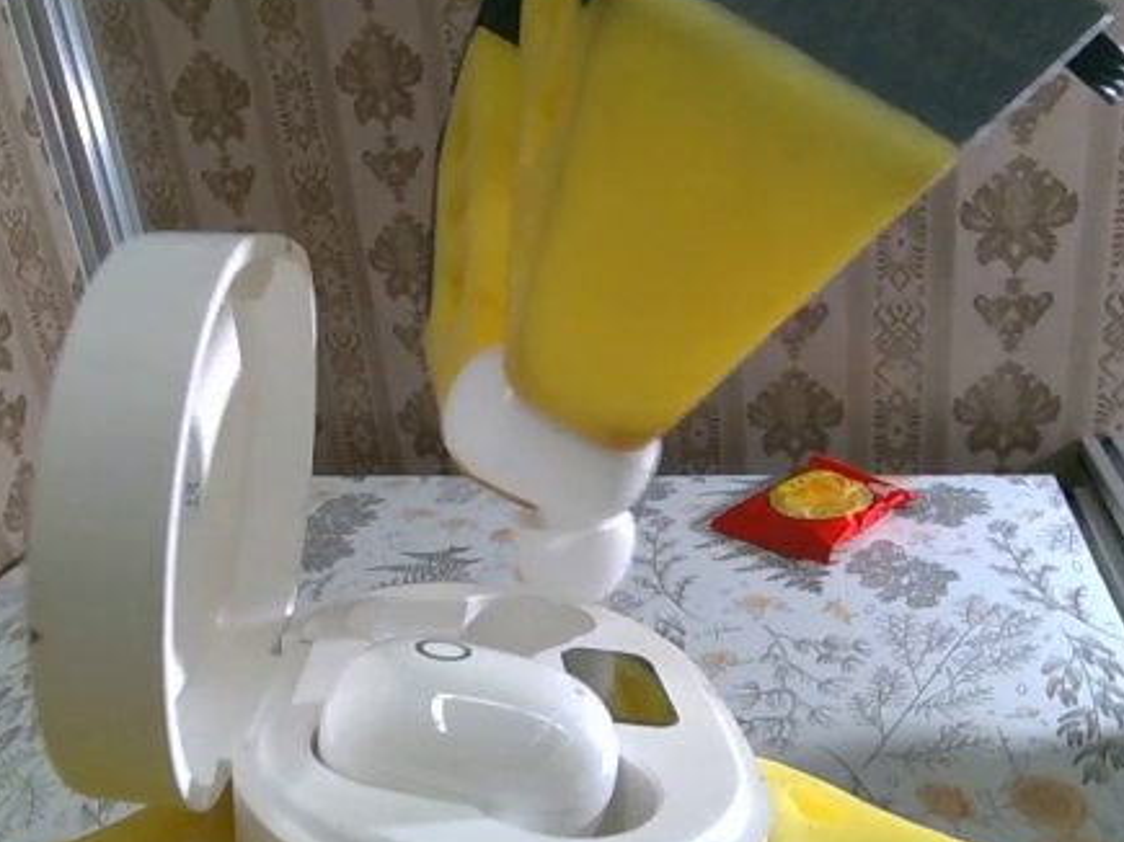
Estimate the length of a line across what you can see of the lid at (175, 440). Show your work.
Real span: about 4.3 cm
Edge pixels: (139, 798), (197, 236)
Span in pixels = sqrt((197 - 139)^2 + (798 - 236)^2) = 565 px
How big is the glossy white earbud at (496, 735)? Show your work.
Real span: about 2.4 cm
Edge pixels: (333, 690), (615, 768)
Span in pixels = sqrt((615 - 333)^2 + (768 - 690)^2) = 293 px
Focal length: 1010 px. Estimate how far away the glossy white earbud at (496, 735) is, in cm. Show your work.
Distance from the camera = focal length * real span / span in pixels = 1010 * 2.4 / 293 = 8.3 cm
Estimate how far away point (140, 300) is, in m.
0.073
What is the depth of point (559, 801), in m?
0.076
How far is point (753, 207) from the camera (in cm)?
8.7
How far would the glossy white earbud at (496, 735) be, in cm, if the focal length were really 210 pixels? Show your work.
Distance from the camera = focal length * real span / span in pixels = 210 * 2.4 / 293 = 1.7 cm
